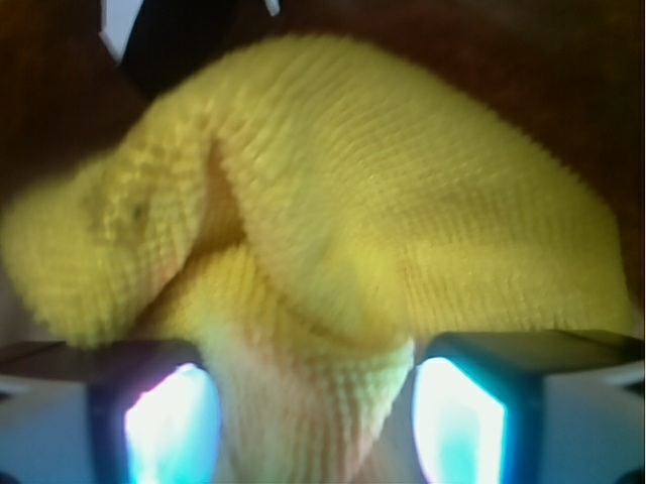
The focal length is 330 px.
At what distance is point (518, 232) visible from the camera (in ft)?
0.213
